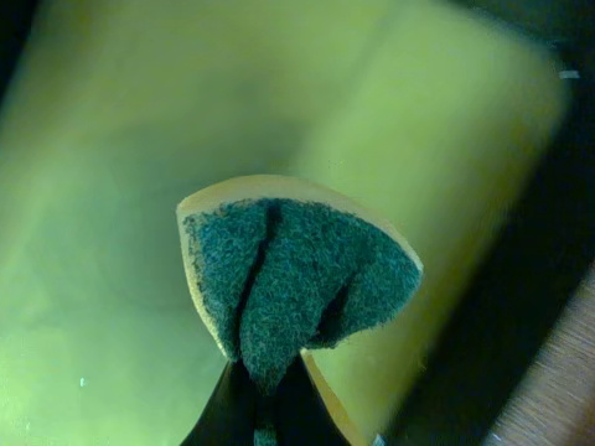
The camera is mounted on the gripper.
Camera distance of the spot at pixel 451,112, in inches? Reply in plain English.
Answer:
5.5 inches from the camera.
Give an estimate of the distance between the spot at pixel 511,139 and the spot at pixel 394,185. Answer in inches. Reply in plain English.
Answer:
My estimate is 1.6 inches.
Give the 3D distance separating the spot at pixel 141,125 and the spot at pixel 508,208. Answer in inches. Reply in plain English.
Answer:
They're about 5.1 inches apart.
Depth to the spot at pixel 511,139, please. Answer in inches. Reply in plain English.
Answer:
Around 5.5 inches.
